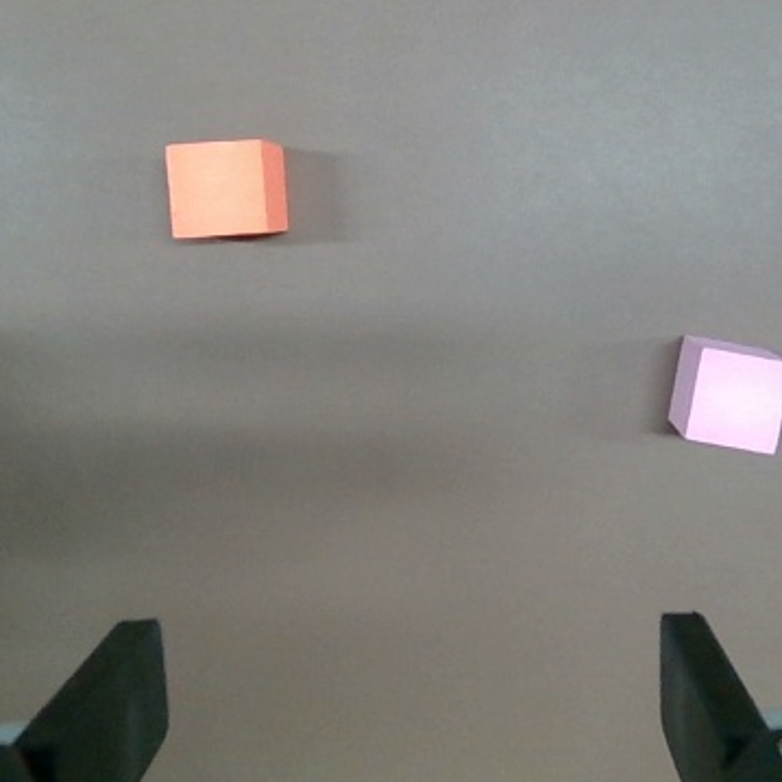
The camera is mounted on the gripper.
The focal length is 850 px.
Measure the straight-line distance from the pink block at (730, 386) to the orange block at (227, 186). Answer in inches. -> Around 13.6 in.
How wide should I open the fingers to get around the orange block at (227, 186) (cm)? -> Around 7.1 cm.
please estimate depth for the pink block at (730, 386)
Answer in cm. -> Around 54.0 cm.
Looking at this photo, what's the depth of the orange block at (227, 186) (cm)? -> Around 53.5 cm.
